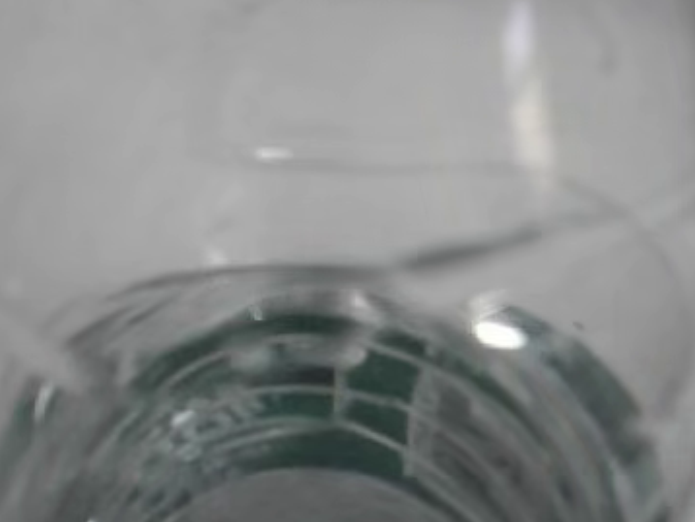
Tell me how far into the scene the point at column 402, row 22 sits, measured from the camera. In centimetres, please.
Answer:
I'd say 38.0 centimeters.
Let me know whether the point at column 585, row 387 is farther from the camera than 10 centimeters.
Answer:
yes
50 centimeters: is the point at column 12, row 257 farther than that from the camera?
Answer:
no
Give the depth of the point at column 624, row 299 relative to the camera. In centimetres, please.
Answer:
25.1 centimeters, roughly.
Next: the point at column 523, row 249 or the point at column 198, row 132, which is closer to the camera?
Answer:
Should be the point at column 523, row 249.
What distance is the point at column 397, row 136 from the camera at in centimetres?
Answer:
Approximately 31.4 centimeters.
distance from the point at column 402, row 22 to the point at column 585, row 387 in centimetres?
Answer:
Just about 20.1 centimeters.
